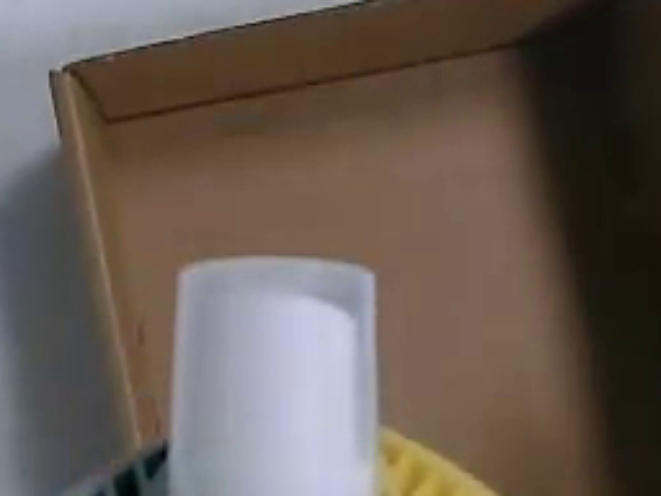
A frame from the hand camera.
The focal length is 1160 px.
[INFO] sensor-to-point at <197, 60> distance (centimeters): 29.3
[INFO] distance camera to the point at <104, 60> (centimeters): 28.0
[INFO] camera-to-point at <373, 127> distance (centimeters): 32.7
[INFO] sensor-to-point at <538, 458> distance (centimeters): 31.1
[INFO] depth reading for the point at <280, 138> (centimeters): 32.4
[INFO] the point at <254, 174> depth from viewpoint (centimeters): 32.1
[INFO] the point at <21, 437> distance to camera (centimeters): 30.6
